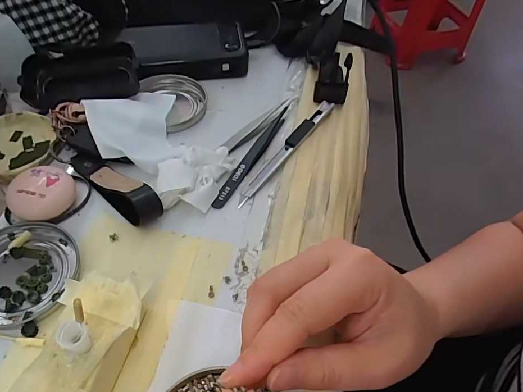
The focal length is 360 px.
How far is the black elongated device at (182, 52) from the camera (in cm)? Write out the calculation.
Opposite edges: (116, 40), (243, 35)
Real size across the view ≈ 13.6 cm
Apparent size = √((243 − 116)² + (40 − 35)²) = 127 px
Distance = focal length × real size / apparent size = 360 × 13.6 / 127 = 38.6 cm
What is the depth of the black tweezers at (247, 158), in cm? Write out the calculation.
Opposite edges: (288, 105), (211, 206)
Real size across the view ≈ 10.9 cm
Apparent size = √((288 − 211)² + (206 − 105)²) = 127 px
Distance = focal length × real size / apparent size = 360 × 10.9 / 127 = 30.9 cm
